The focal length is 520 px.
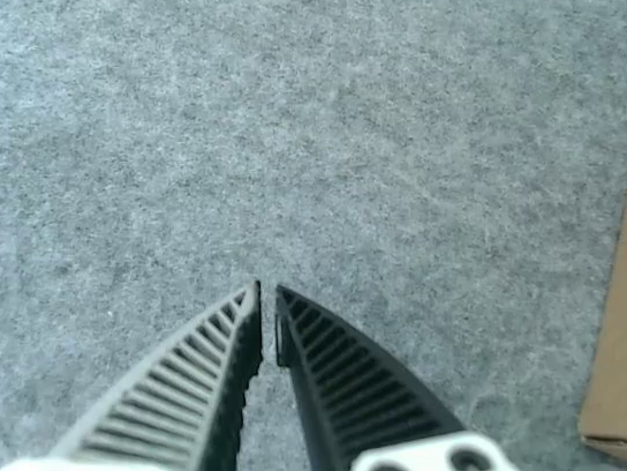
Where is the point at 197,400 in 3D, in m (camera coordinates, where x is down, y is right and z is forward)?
(0.029, -0.021, 0.094)

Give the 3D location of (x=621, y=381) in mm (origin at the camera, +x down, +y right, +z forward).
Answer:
(52, 111, 185)

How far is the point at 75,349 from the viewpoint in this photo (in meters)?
0.193

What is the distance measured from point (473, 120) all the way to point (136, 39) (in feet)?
0.506

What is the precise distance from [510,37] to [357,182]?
0.107m

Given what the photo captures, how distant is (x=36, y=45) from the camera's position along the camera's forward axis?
23.2 centimetres

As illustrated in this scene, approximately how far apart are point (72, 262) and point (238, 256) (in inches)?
2.49

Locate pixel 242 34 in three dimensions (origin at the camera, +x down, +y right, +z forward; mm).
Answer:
(-91, -32, 236)

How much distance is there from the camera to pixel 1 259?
20.3 centimetres

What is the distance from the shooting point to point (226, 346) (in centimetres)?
10.8

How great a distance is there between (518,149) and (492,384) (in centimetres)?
10.4

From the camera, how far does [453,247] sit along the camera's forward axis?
0.692 feet

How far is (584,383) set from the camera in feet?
0.664

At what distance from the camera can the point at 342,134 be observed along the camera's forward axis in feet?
0.728

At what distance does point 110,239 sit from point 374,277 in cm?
10.5

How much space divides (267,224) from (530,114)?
5.04 inches

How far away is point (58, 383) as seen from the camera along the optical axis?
190 millimetres

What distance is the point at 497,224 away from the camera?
0.215 m
